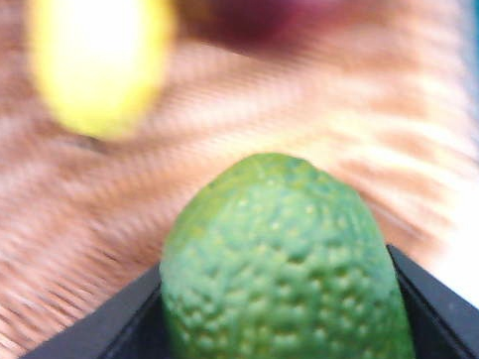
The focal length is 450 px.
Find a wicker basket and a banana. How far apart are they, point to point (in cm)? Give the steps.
Wicker basket: at (69, 214), depth: about 21.5 cm
Banana: at (100, 14), depth: about 17.3 cm
Difference across the image: about 8.9 cm
Depth difference = 21.5 - 17.3 = 4.2 cm
Total distance = sqrt(difference across the image^2 + depth difference^2) = sqrt(8.9^2 + 4.2^2) = 9.8 cm
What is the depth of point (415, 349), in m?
0.095
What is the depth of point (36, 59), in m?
0.198
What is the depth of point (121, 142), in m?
0.215
